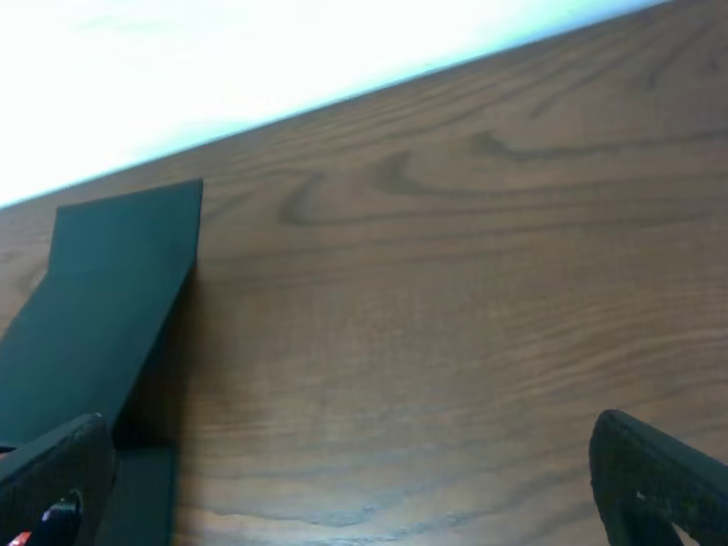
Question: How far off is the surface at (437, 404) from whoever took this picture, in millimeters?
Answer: 340 mm or so.

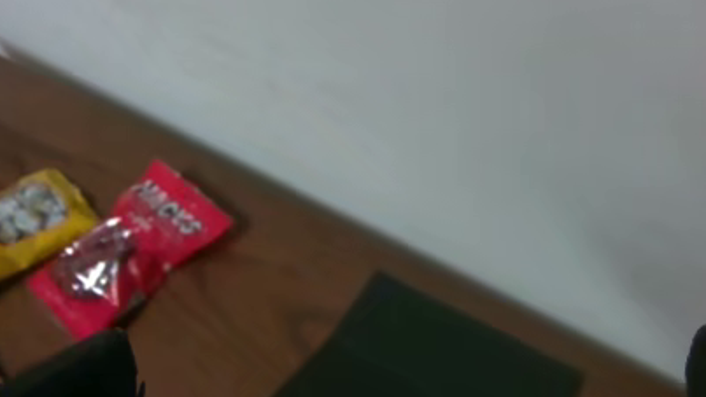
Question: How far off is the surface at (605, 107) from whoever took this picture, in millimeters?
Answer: 337 mm or so.

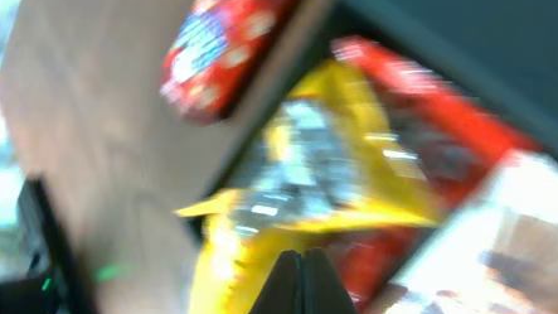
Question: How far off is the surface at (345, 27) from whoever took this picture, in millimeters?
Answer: 222 mm or so.

